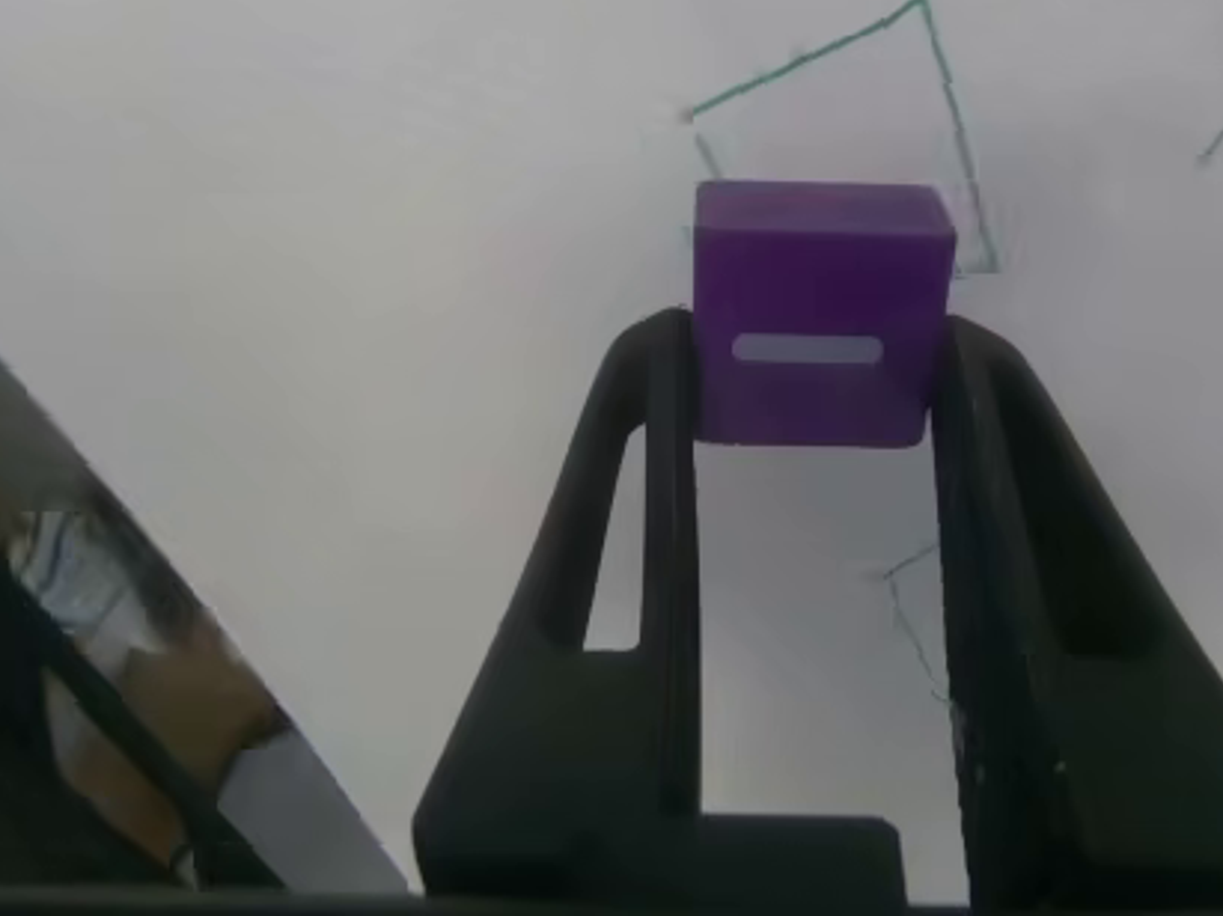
> Quick check: the purple block wider than 50 mm? True or false?
False
> Compute the depth of the purple block in camera coordinates. Measure in mm. Reply in plain English.
Its depth is about 110 mm.
